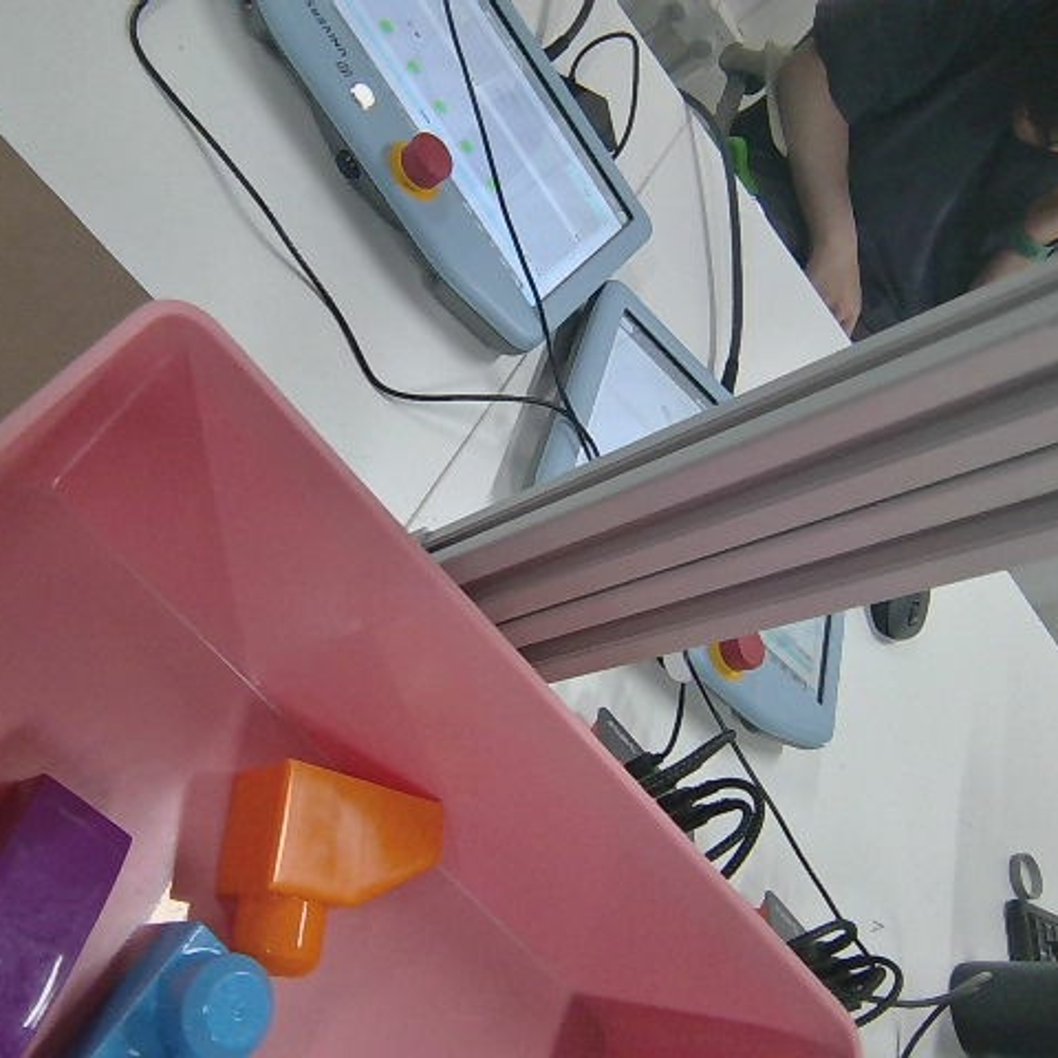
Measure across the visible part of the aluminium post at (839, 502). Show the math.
Physical span ≈ 6.5 cm
Edges: (784, 379), (882, 598)
Apparent span = √((882 − 784)² + (598 − 379)²) = 240 px
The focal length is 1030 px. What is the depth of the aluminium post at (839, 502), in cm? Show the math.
Distance = focal length × physical span ÷ apparent span = 1030 × 6.5 ÷ 240 = 27.9 cm
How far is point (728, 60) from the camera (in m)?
1.592
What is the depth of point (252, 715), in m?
0.340
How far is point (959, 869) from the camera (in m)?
0.856
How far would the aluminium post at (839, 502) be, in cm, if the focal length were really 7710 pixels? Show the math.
Distance = focal length × physical span ÷ apparent span = 7710 × 6.5 ÷ 240 = 208.8 cm
